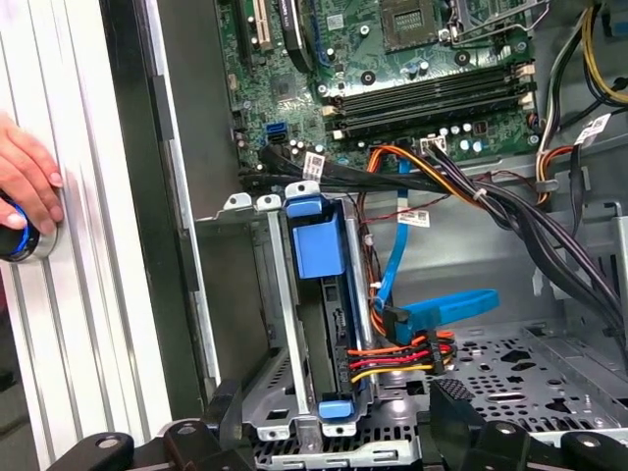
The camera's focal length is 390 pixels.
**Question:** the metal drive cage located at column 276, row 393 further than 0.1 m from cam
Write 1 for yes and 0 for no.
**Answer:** 1

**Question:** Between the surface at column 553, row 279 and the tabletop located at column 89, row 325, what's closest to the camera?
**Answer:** The surface at column 553, row 279.

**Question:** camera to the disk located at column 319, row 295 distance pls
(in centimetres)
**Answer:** ~20.0 cm.

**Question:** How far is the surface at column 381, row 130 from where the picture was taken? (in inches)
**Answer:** ~12.1 in.

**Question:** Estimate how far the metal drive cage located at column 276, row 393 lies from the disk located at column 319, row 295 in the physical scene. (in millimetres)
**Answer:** ~83 mm.

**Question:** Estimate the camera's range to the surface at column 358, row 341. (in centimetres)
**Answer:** ~20.3 cm.

